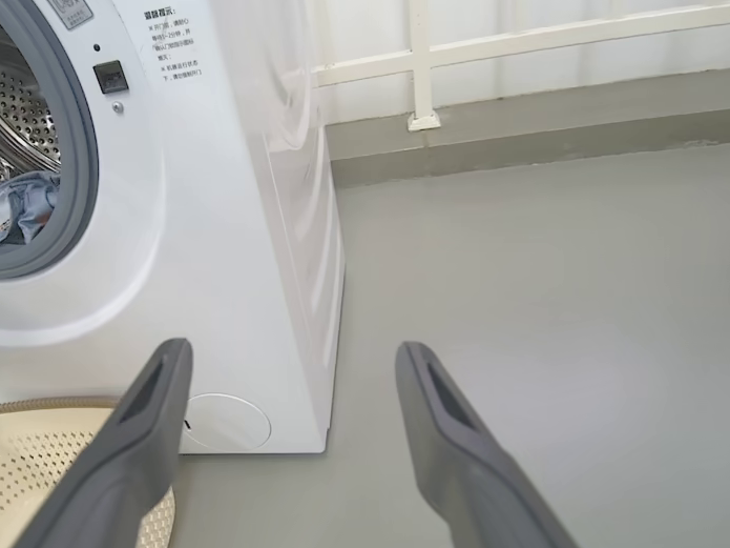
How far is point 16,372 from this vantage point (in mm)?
516

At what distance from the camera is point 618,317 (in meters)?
0.738

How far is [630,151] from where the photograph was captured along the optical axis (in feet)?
3.713

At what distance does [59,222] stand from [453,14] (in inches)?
38.64

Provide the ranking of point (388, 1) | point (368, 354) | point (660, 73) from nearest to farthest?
point (368, 354)
point (388, 1)
point (660, 73)

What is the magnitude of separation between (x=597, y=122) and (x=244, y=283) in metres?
0.929

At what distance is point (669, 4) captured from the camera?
1.134m

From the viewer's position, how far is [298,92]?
22.45 inches

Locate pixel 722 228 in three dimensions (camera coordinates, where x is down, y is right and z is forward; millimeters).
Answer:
(-70, 545, 875)

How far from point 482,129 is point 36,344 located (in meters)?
0.967

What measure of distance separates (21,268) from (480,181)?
0.902 meters

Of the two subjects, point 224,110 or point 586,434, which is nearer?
point 224,110

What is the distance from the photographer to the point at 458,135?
114.8 centimetres

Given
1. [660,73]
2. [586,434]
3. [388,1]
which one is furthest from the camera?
[660,73]

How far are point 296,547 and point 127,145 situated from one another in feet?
1.362

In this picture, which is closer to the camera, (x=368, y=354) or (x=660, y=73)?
(x=368, y=354)

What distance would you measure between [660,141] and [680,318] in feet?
1.774

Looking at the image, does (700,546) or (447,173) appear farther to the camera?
(447,173)

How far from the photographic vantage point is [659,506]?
20.33 inches

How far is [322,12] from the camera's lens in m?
1.093

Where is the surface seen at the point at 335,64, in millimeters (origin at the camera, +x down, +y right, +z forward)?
(-458, -64, 1123)

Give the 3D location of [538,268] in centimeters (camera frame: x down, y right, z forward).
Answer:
(-0.8, 26.6, 85.2)

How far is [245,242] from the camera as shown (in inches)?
16.39
